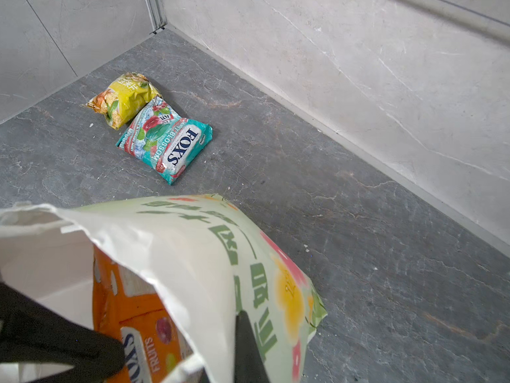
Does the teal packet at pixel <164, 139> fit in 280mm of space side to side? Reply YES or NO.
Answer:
YES
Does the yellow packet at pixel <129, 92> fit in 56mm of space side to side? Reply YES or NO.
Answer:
NO
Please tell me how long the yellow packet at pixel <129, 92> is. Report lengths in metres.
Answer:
0.107
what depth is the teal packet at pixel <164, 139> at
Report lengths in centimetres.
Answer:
40.9
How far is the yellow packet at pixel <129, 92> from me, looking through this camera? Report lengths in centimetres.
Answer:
43.4
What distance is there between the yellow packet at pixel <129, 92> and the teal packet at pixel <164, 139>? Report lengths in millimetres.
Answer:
122
